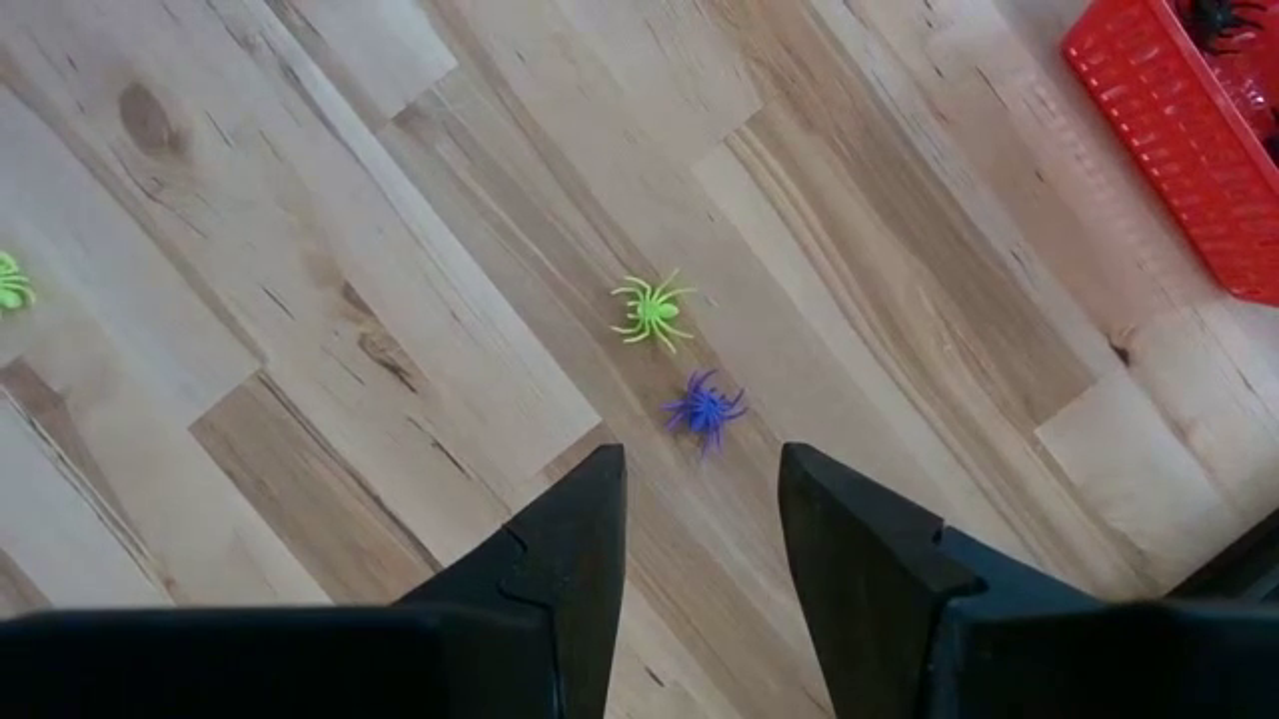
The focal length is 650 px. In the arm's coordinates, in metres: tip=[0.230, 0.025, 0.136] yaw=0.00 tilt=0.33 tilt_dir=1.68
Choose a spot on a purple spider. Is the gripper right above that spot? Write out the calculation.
Purple spider: pixel (702, 408)
Going straight down, the gripper lands at: (691, 394)
Error right in the image ≈ 0.004 m
Error up in the image ≈ -0.006 m
Image right, in the arm's axes = (cos(yaw), sin(yaw)) = (cos(0.00), sin(0.00)) = (1.000, 0.000)
Image up, in the arm's axes = (-sin(yaw), cos(yaw)) = (0.000, 1.000)
Move = error right × image right + error up × image up = 0.004 × (1.000, 0.000) + (-0.006) × (0.000, 1.000) = (0.004, -0.006) m
Goal = tip + move = (0.230, 0.025) + (0.004, -0.006) = (0.234, 0.019) m
Length of the move = √(0.004² + (-0.006)²) = 0.007 m
Lined up (within 0.02 m)? 0.007 < 0.02, so yes
